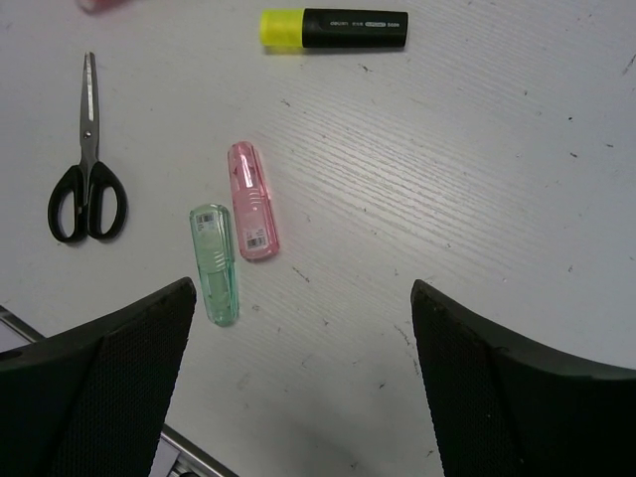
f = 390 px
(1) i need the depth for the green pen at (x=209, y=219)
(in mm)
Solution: 273
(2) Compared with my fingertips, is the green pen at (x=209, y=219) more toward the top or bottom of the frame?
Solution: top
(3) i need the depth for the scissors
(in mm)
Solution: 303
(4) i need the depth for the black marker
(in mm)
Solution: 271
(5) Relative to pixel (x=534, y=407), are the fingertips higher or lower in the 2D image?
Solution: higher
